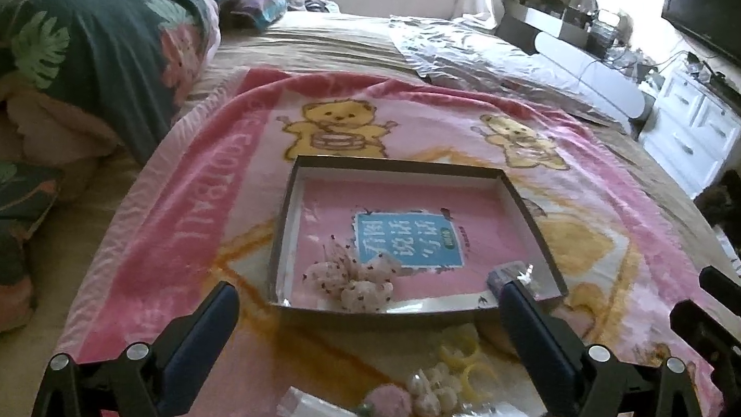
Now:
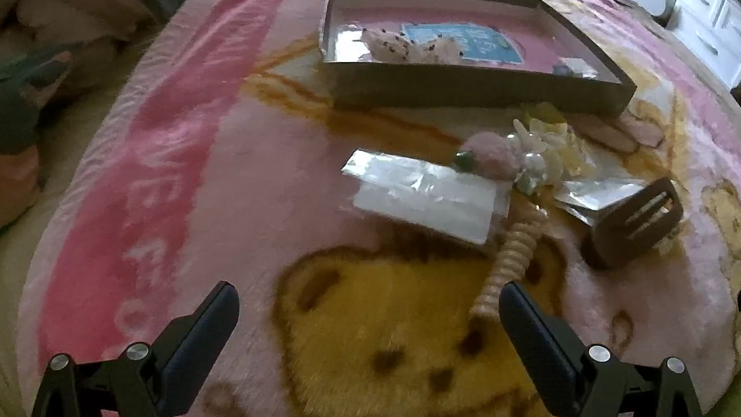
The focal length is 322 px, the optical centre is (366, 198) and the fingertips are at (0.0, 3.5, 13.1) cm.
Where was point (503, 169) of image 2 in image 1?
out of view
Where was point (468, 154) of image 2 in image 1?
[369, 408]
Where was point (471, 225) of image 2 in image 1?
out of view
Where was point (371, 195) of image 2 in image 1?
out of view
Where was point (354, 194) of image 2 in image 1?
out of view
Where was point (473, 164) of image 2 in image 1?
[372, 416]
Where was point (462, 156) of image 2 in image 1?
[365, 409]
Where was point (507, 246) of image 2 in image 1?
out of view
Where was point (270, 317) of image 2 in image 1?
out of view
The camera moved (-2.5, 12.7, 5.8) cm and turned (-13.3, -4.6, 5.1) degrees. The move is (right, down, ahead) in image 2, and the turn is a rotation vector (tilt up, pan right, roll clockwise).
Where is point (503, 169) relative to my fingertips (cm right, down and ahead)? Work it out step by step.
In image 1: out of view, so can't triangulate
Depth: about 16.2 cm
Right of the camera: about 7.4 cm
Down from the camera: about -1.5 cm
From the fingertips = (right, down, depth) - fingertips = (7.4, -1.5, 16.2) - (0.0, 3.5, 13.1) = (7.4, -5.0, 3.1) cm
Would the fingertips close on that exact spot? no
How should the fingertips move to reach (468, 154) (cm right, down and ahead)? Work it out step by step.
In image 1: (369, 408)
Lens distortion: too large to triangulate
Depth: about 16.7 cm
Right of the camera: about 5.5 cm
Down from the camera: about -2.3 cm
From the fingertips = (right, down, depth) - fingertips = (5.5, -2.3, 16.7) - (0.0, 3.5, 13.1) = (5.5, -5.8, 3.6) cm
Would the fingertips close on that exact spot? no
